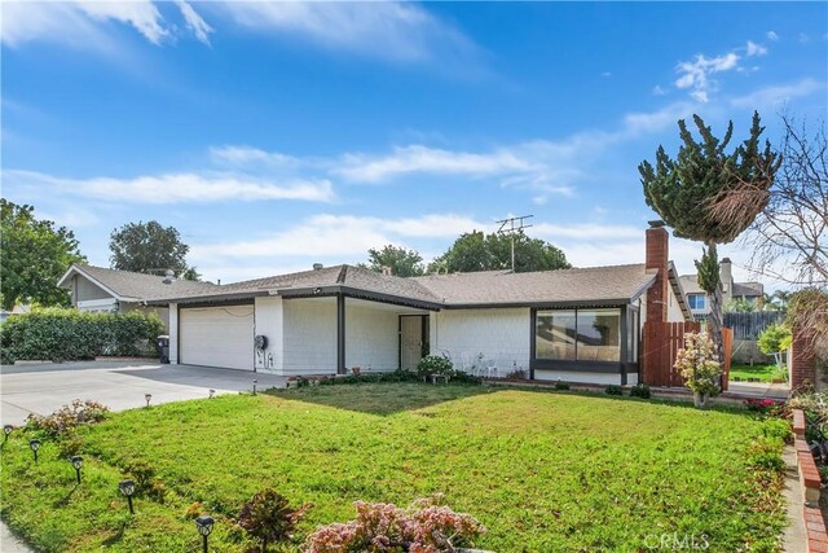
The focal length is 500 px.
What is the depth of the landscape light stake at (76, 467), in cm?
520.5
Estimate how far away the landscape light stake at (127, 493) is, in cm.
443.4
